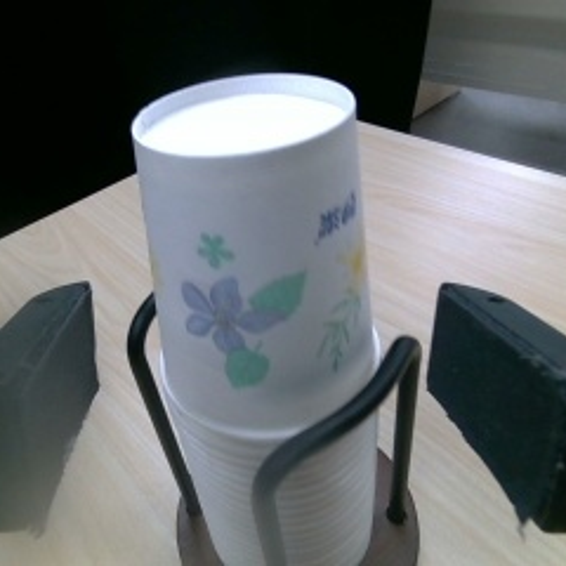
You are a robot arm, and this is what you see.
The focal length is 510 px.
What's the camera's distance to the top cup at (246, 142)?
[a] 14.8 cm
[b] 10.5 cm
[c] 21.1 cm
Answer:
b
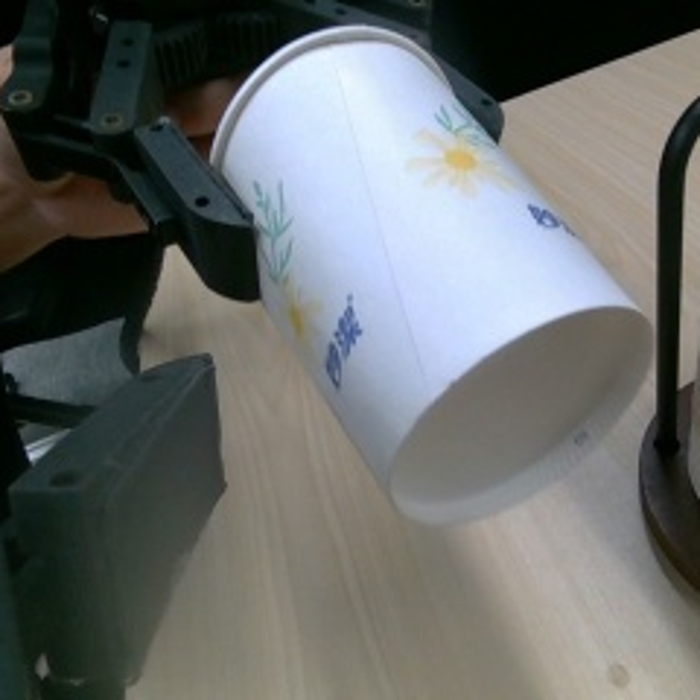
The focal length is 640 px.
What's the camera's distance to the paper cup at (465, 331)?
[a] 9.2 cm
[b] 4.3 cm
Answer:
a
